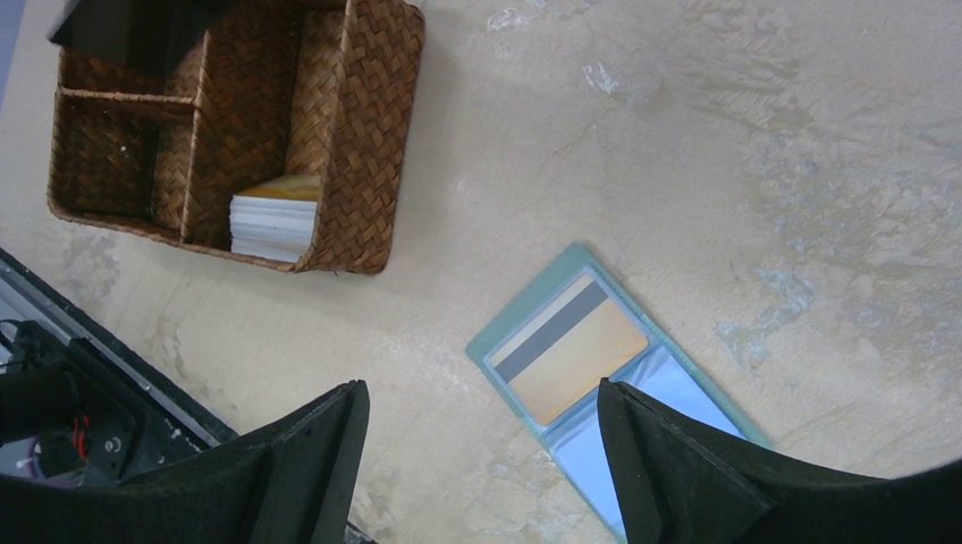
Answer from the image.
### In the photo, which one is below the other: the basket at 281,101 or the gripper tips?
the gripper tips

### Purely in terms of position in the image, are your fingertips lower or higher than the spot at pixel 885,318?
lower

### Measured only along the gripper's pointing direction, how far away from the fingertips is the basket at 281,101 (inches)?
11.2 in

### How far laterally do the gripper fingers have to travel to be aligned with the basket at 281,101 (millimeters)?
left 152 mm

